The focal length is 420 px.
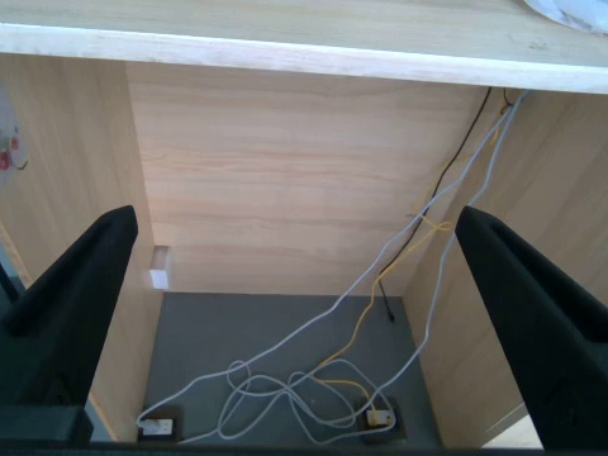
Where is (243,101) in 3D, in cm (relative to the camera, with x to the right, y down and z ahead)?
(-11.6, -24.4, 84.4)

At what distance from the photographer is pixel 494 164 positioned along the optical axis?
0.931 metres

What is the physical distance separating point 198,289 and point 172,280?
0.082m

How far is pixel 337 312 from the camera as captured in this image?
1286 mm

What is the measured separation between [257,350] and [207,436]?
25.1cm

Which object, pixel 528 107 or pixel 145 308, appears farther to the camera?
pixel 145 308

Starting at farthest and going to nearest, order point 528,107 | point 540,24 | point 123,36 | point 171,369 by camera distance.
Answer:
1. point 171,369
2. point 528,107
3. point 540,24
4. point 123,36

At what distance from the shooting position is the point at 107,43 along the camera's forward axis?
0.255 metres

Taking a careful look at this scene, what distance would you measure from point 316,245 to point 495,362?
0.490m

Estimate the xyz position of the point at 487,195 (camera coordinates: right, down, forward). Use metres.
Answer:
(0.390, -0.066, 0.958)

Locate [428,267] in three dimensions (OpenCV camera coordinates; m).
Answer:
(0.334, 0.111, 1.186)

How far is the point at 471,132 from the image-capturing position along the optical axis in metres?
0.939

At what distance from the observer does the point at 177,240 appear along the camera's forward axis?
1093 millimetres

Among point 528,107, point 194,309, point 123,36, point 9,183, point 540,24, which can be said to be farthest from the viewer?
point 194,309

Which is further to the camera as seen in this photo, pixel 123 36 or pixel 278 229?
pixel 278 229

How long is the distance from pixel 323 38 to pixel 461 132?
2.444 ft

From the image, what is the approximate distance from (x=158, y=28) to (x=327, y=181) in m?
0.763

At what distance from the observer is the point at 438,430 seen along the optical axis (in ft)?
3.670

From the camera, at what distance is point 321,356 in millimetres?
1188

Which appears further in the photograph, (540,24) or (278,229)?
(278,229)

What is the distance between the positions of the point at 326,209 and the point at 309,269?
0.755ft

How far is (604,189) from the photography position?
2.243 feet

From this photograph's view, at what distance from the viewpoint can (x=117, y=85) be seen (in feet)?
2.382
